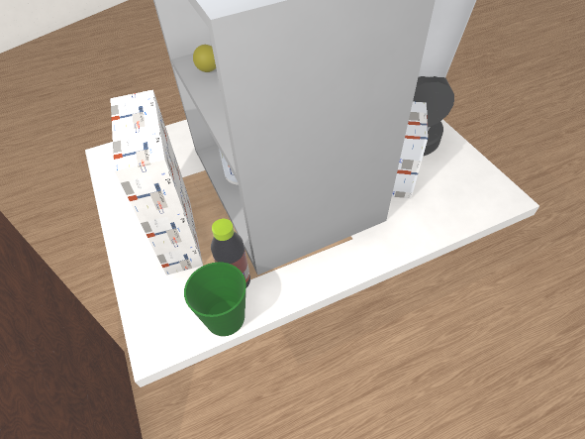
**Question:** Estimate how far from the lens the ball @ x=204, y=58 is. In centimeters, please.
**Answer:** 67.3 centimeters

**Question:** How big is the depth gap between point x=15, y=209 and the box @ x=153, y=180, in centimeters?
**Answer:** 153.3 centimeters

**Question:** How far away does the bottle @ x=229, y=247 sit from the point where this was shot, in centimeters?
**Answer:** 61.0 centimeters

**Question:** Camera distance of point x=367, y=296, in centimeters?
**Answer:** 172.7 centimeters

